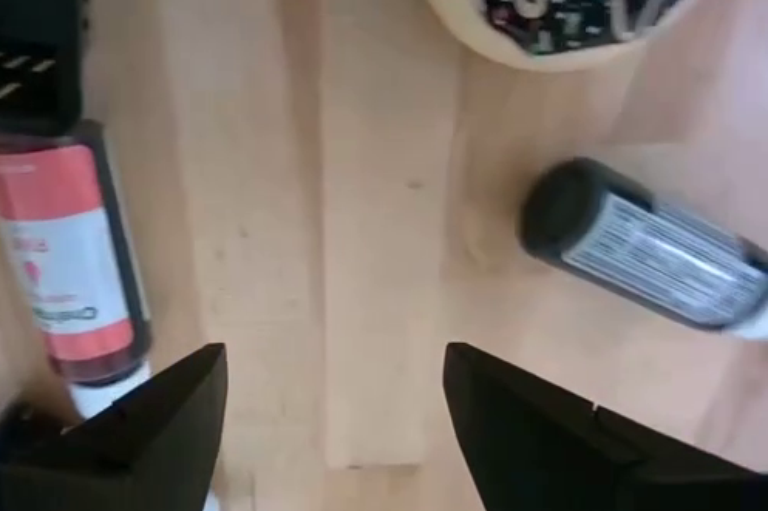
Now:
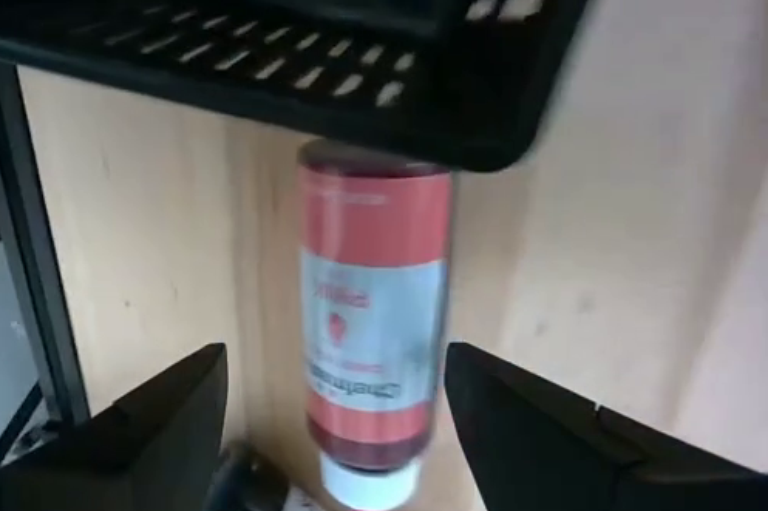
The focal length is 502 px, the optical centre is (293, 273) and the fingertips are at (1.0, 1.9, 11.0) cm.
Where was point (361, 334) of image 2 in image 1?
[50, 272]
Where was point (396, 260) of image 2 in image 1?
[61, 211]
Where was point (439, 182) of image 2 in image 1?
[75, 151]
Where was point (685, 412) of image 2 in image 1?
[329, 300]
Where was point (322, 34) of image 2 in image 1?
out of view
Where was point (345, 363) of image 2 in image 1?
[47, 298]
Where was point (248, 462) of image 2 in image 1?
[17, 414]
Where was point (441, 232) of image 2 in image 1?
[92, 187]
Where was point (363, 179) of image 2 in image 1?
[17, 155]
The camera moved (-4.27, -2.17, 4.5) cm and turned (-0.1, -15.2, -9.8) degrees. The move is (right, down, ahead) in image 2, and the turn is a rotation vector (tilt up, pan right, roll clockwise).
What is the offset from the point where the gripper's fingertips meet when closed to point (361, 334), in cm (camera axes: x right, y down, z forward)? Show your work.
Match in image 1: (50, 272)
Lens distortion: small
Without the rotation = (50, 272) rotated by (0.1, 15.2, 9.8) degrees = (202, 244)
Shift in x = 202 - 361 = -159 px
Pixels from centre = 202 - 293 = -91 px
Depth = (focal length * move right - pixels from centre * move ahead) / shift = (502 * (-4.27) - (-91) * 4.5) / (-159) = (-2143.54 - (-409.5)) / (-159) = -1734.04 / (-159) = 10.9 cm
Right of the camera = (x - centre x) * depth / focal length = (361 - 293) * 10.9 / 502 = 1.5 cm
Down from the camera = (y - centre y) * depth / focal length = (334 - 273) * 10.9 / 502 = 1.3 cm
Offset = (right, down, depth) - fingertips = (1.5, 1.3, 10.9) - (1.0, 1.9, 11.0) = (0.5, -0.6, -0.1) cm
Between the fingers? yes
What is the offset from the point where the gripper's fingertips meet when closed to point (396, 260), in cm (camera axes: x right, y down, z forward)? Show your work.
Match in image 1: (61, 211)
Lens distortion: small
Without the rotation = (61, 211) rotated by (0.1, 15.2, 9.8) degrees = (220, 190)
Shift in x = 220 - 396 = -176 px
Pixels from centre = 220 - 293 = -73 px
Depth = (focal length * move right - pixels from centre * move ahead) / shift = (502 * (-4.27) - (-73) * 4.5) / (-176) = (-2143.54 - (-328.5)) / (-176) = -1815.04 / (-176) = 10.3 cm
Right of the camera = (x - centre x) * depth / focal length = (396 - 293) * 10.3 / 502 = 2.1 cm
Down from the camera = (y - centre y) * depth / focal length = (260 - 273) * 10.3 / 502 = -0.3 cm
Offset = (right, down, depth) - fingertips = (2.1, -0.3, 10.3) - (1.0, 1.9, 11.0) = (1.1, -2.2, -0.7) cm
Between the fingers? no
